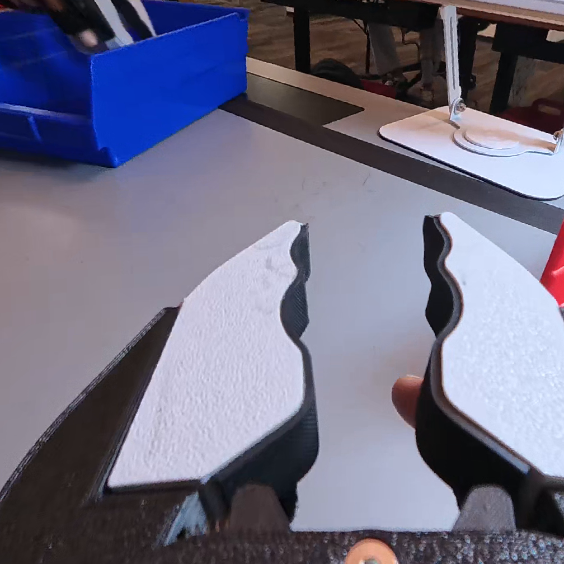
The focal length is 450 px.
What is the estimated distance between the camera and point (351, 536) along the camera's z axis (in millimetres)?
54

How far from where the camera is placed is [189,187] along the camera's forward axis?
1.393ft

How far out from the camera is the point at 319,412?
23.1 cm

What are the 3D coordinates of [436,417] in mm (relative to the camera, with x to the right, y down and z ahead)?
(25, 21, 69)

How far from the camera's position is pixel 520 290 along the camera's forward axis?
0.089 meters

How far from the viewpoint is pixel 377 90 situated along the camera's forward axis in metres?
2.048

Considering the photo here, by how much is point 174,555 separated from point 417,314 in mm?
242

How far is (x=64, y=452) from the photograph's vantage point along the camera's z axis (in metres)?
0.075

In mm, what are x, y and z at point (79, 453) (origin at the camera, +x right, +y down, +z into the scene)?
(-28, 25, 75)

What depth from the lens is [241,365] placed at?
8.4cm

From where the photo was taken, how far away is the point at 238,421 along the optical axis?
74 mm

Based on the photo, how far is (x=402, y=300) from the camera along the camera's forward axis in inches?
11.30

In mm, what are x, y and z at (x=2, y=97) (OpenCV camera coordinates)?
(-293, -204, 553)
